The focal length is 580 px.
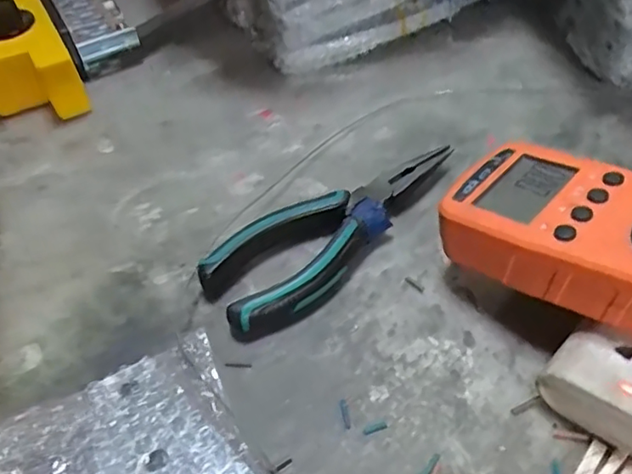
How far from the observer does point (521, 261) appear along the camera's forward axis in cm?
24.4

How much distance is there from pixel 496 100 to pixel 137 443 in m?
0.300

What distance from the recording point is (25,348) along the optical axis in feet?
0.935

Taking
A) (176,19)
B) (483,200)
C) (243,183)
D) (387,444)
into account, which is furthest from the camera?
(176,19)

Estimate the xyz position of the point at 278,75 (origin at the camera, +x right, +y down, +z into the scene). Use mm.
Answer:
(-27, -114, 411)

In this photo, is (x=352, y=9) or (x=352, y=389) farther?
(x=352, y=9)

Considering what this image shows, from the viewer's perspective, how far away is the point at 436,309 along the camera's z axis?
11.21 inches

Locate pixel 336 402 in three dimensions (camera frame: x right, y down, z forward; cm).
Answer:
(0.9, 7.3, 25.8)

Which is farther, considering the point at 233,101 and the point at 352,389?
the point at 233,101

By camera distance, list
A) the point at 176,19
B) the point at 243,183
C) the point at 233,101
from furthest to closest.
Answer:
1. the point at 176,19
2. the point at 233,101
3. the point at 243,183

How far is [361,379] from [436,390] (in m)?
0.033

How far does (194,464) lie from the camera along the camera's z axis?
0.222 meters

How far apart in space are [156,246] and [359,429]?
14.8cm

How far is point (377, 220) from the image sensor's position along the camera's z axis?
30.8 cm

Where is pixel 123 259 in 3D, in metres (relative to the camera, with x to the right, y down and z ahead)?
(-0.104, 0.012, 0.315)

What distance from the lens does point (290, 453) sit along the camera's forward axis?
243mm

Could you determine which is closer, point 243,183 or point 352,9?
point 243,183

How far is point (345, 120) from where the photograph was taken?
1.248ft

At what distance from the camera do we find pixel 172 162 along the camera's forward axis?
0.366 m

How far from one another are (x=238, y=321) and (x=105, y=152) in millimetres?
169

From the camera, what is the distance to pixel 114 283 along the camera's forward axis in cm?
30.8

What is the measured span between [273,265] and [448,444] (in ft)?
0.409

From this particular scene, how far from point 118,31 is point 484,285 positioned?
0.316 metres
